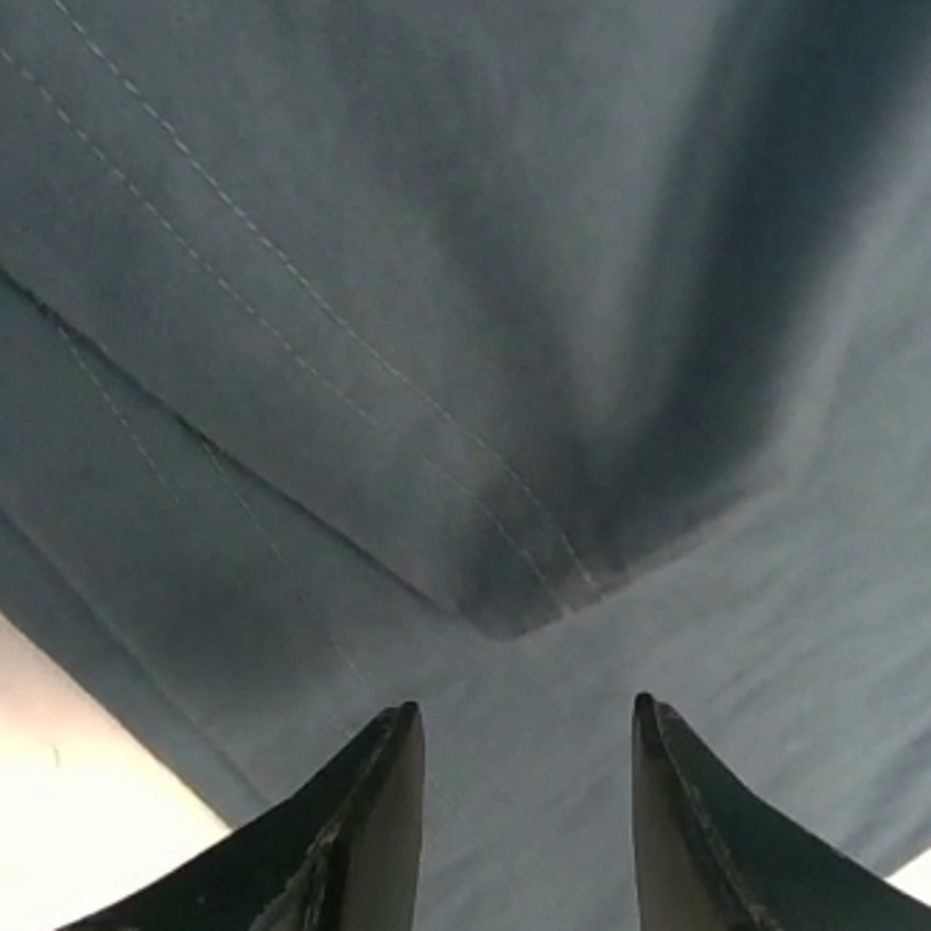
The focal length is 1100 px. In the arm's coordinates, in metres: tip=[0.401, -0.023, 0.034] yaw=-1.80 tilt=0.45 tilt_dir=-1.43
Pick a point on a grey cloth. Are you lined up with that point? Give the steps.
Grey cloth: pixel (837, 331)
Spot straight below the gripper: (474, 643)
Offset right in the picture ≈ 0.042 m
Offset up in the picture ≈ 0.049 m
Picture right, in the arm's axes = (cos(yaw), sin(yaw)) = (cos(-1.80), sin(-1.80)) = (-0.227, -0.974)
Picture up, in the arm's axes = (-sin(yaw), cos(yaw)) = (0.974, -0.227)
Move = offset right * picture right + offset up * picture up = 0.042 * (-0.227, -0.974) + 0.049 * (0.974, -0.227) = (0.038, -0.052) m
Goal = tip + move = (0.401, -0.023) + (0.038, -0.052) = (0.439, -0.075) m
Length of the move = sqrt(0.038^2 + (-0.052)^2) = 0.064 m
Lined up (within 0.02 m)? 0.064 >= 0.02, so no
